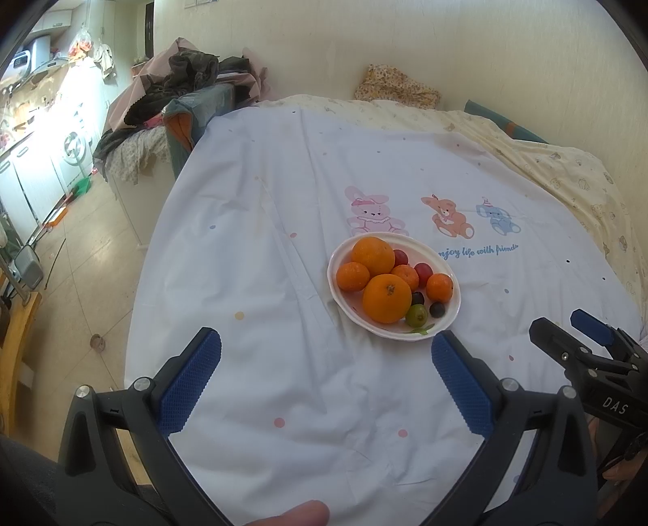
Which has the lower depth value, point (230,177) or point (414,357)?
Point (414,357).
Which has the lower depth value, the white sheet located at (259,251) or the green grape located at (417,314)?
The green grape.
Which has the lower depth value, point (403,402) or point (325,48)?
Point (403,402).
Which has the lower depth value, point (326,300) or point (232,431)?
Point (232,431).
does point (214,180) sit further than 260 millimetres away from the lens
Yes.
